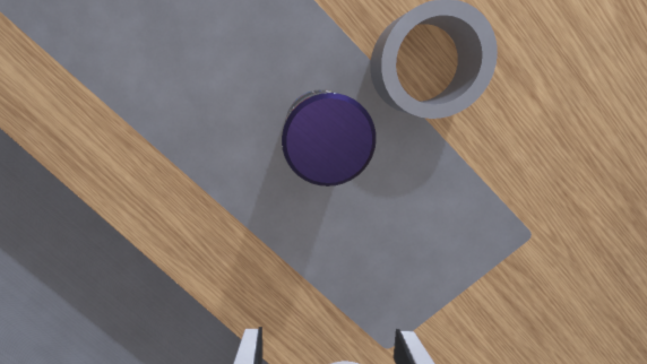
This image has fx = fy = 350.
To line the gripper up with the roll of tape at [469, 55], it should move 159 mm right and 92 mm up.
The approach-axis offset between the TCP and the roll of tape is 271 mm.
